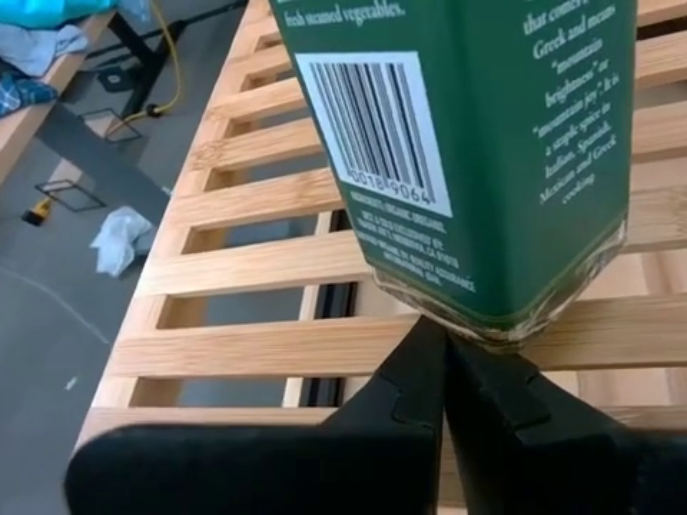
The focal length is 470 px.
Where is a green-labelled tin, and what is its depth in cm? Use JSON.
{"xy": [468, 92], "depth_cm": 6.1}
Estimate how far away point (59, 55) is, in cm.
80.1
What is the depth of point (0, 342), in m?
1.78
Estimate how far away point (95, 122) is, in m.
2.28
